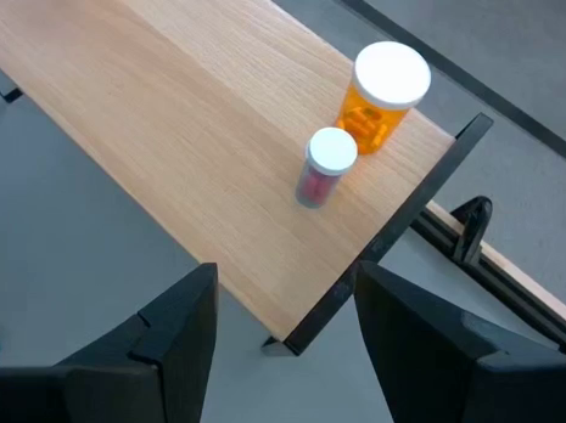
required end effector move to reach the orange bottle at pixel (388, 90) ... right 63 millimetres, up 45 millimetres, forward 137 millimetres
